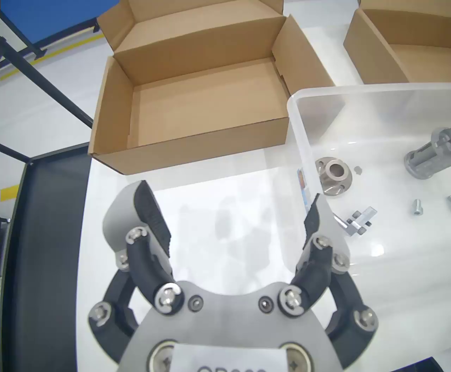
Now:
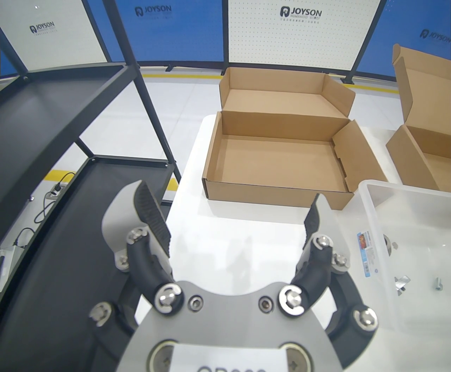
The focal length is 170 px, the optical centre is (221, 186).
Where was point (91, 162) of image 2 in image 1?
[31, 166]
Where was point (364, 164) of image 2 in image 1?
[306, 72]
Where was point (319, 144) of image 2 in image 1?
[257, 64]
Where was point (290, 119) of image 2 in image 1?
[207, 38]
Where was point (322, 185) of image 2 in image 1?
[263, 116]
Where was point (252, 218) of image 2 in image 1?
[180, 183]
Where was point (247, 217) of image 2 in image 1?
[174, 183]
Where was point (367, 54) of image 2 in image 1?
out of view
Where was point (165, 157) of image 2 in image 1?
hidden
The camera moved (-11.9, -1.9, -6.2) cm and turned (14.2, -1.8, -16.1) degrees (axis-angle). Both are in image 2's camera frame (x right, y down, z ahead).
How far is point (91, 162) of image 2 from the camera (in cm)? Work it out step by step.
Same point in image 1: (31, 166)
Lens distortion: too large to triangulate
Depth by eye ≈ 68.8 cm
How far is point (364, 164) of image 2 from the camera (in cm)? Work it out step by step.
Same point in image 1: (306, 72)
Lens distortion: too large to triangulate
Depth by eye ≈ 32.1 cm
